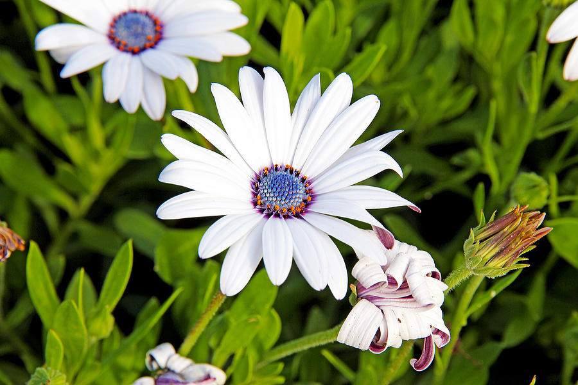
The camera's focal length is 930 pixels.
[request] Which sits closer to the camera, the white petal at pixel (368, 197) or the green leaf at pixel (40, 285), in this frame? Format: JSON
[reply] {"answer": "white petal"}
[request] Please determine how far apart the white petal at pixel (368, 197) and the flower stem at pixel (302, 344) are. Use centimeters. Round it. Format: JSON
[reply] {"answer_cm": 4}
